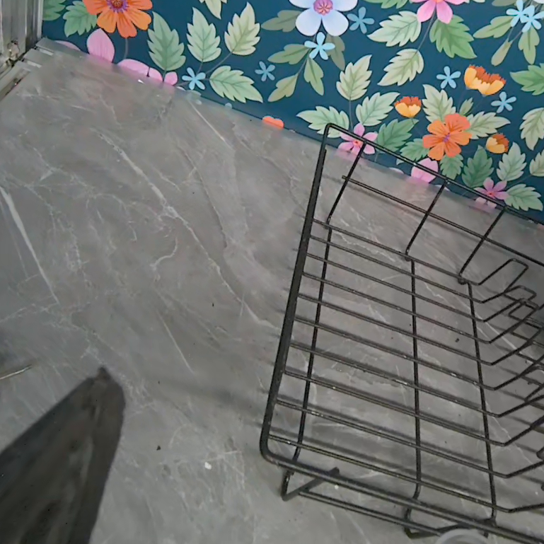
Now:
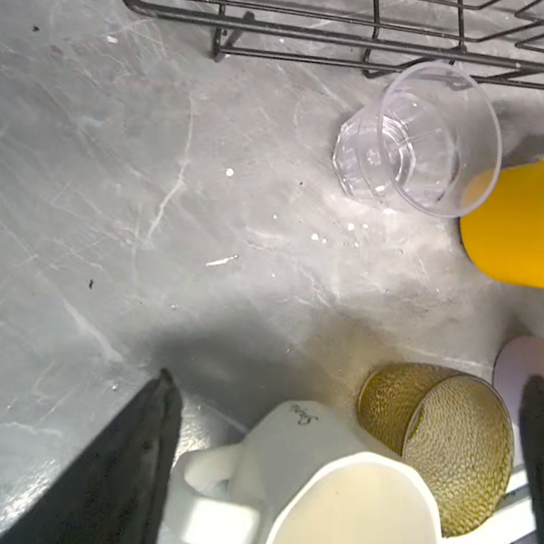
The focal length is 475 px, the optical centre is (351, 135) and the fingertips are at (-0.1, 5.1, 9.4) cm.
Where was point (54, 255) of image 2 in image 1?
out of view
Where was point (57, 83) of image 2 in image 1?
[158, 500]
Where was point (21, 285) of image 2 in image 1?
out of view
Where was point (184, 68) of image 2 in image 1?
[255, 503]
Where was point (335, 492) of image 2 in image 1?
out of view
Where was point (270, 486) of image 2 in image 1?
out of view
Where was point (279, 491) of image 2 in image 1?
out of view
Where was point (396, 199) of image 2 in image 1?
out of view
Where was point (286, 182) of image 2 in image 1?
out of view
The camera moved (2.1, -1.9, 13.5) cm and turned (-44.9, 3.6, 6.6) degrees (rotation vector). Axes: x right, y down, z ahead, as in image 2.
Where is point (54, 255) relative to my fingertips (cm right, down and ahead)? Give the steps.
Same point in image 1: out of view, so can't triangulate
Estimated depth ~ 26.2 cm
Right of the camera ~ -16.3 cm
Down from the camera ~ 6.2 cm
Offset = (right, down, depth) - fingertips = (-16.3, 6.2, 26.2) - (-0.1, 5.1, 9.4) = (-16.2, 1.1, 16.8) cm
Between the fingers? no
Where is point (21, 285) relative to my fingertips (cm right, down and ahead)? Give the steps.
Same point in image 1: out of view, so can't triangulate
Estimated depth ~ 25.4 cm
Right of the camera ~ -17.6 cm
Down from the camera ~ 7.5 cm
Offset = (right, down, depth) - fingertips = (-17.6, 7.5, 25.4) - (-0.1, 5.1, 9.4) = (-17.5, 2.4, 16.0) cm
Between the fingers? no
